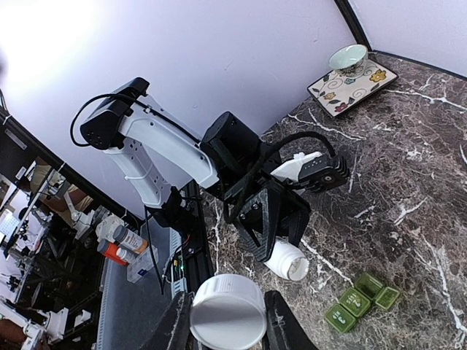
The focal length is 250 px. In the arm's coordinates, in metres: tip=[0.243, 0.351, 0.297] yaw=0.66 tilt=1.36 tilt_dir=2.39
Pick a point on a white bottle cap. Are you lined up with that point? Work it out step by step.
White bottle cap: at (228, 313)
Spot straight below the gripper: (227, 302)
Offset right in the picture ≈ 0.008 m
Offset up in the picture ≈ -0.010 m
Picture right, in the arm's axes = (cos(yaw), sin(yaw)) = (cos(0.66), sin(0.66)) = (0.790, 0.613)
Picture up, in the arm's axes = (-sin(yaw), cos(yaw)) = (-0.613, 0.790)
Move = offset right × picture right + offset up × picture up = 0.008 × (0.790, 0.613) + (-0.010) × (-0.613, 0.790) = (0.012, -0.003) m
Target = tip + move = (0.243, 0.351) + (0.012, -0.003) = (0.255, 0.348) m
Distance to move = √(0.012² + (-0.003)²) = 0.012 m
Lined up (within 0.02 m)? 0.012 < 0.02, so yes
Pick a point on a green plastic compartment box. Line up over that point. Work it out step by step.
Green plastic compartment box: at (338, 316)
Spot straight below the gripper: (227, 302)
Offset right in the picture ≈ -0.015 m (as if seen from straight overhead; perspective puts the point's pixel right of the landing spot)
Offset up in the picture ≈ 0.049 m (as if seen from straight overhead; perspective puts the point's pixel below the landing spot)
Picture right, in the arm's axes = (cos(yaw), sin(yaw)) = (cos(0.66), sin(0.66)) = (0.790, 0.613)
Picture up, in the arm's axes = (-sin(yaw), cos(yaw)) = (-0.613, 0.790)
Move = offset right × picture right + offset up × picture up = -0.015 × (0.790, 0.613) + 0.049 × (-0.613, 0.790) = (-0.042, 0.030) m
Target = tip + move = (0.243, 0.351) + (-0.042, 0.030) = (0.201, 0.381) m
Distance to move = √((-0.042)² + 0.030²) = 0.052 m
Lined up before moving (within 0.02 m)? 0.052 ≥ 0.02, so no
